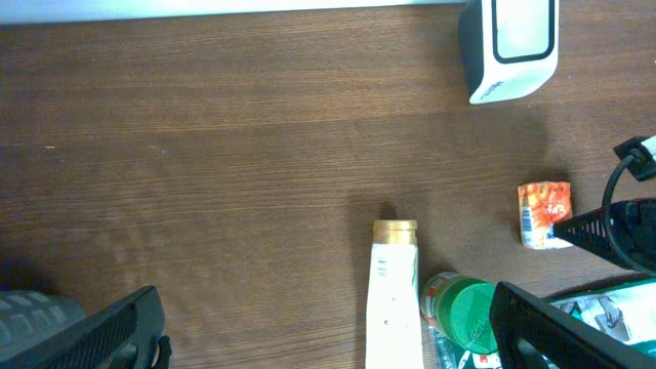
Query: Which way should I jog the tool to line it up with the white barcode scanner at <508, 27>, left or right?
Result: Going by the photo, right.
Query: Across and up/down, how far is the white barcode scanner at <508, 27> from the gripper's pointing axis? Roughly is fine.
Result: Move 8 inches right and 3 inches up.
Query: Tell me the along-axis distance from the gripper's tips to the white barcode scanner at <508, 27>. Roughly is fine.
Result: 13 inches forward.
